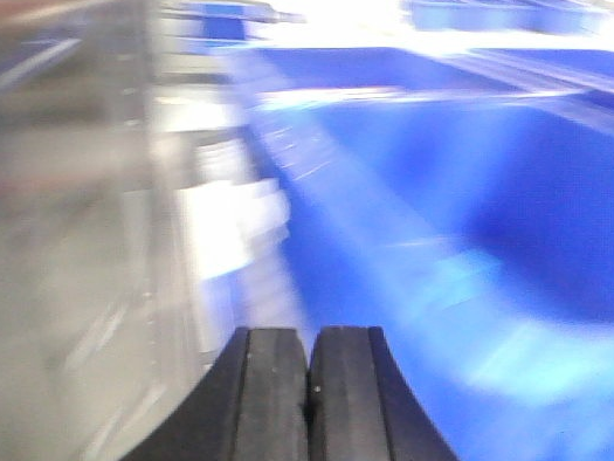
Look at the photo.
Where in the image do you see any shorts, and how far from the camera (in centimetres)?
I can't tell, because I don't see any shorts.
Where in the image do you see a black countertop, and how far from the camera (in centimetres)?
I'd need a view that shows the black countertop, and this one doesn't.
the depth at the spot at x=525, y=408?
Somewhere near 21.6 centimetres.
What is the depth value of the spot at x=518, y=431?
22.3 centimetres, roughly.
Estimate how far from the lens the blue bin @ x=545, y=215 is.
The blue bin @ x=545, y=215 sits about 60.6 centimetres away.
